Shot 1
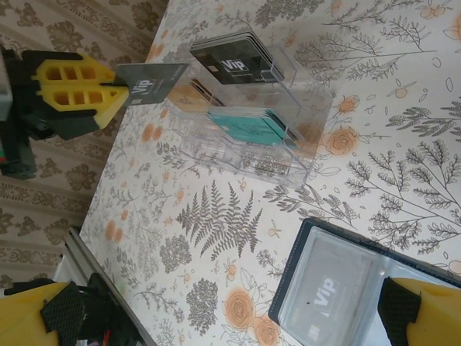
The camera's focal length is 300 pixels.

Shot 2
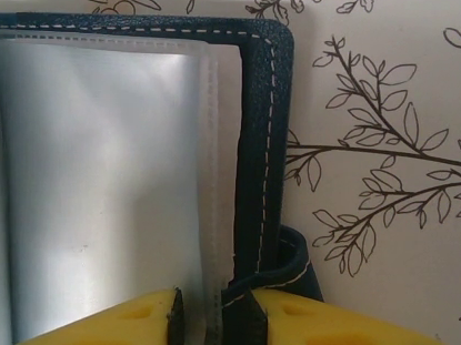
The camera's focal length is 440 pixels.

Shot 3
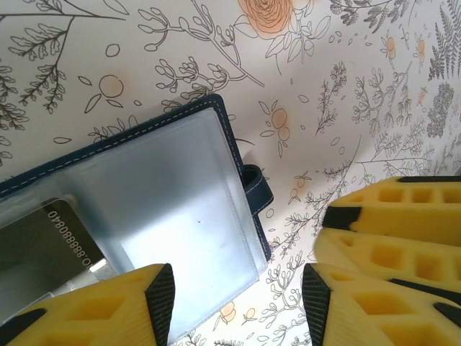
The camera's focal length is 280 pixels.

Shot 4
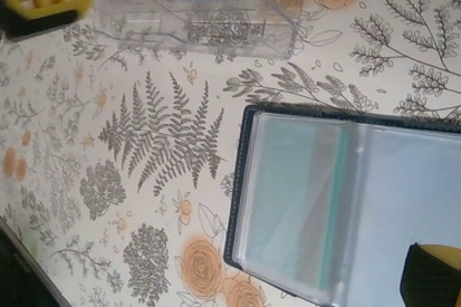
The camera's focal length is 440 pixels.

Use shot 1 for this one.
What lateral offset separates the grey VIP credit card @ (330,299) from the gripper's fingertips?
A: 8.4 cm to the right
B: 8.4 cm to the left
A
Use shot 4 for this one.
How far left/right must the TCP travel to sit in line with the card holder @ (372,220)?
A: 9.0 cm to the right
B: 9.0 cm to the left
A
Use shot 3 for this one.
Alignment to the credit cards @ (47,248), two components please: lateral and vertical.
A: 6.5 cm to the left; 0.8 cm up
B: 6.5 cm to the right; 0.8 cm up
A
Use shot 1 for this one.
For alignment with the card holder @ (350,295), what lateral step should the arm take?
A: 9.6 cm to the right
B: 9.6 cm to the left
A
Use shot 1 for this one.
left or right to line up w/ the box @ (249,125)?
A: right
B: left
A
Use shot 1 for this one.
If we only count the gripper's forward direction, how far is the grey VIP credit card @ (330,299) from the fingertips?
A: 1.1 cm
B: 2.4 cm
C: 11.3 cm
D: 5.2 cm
C
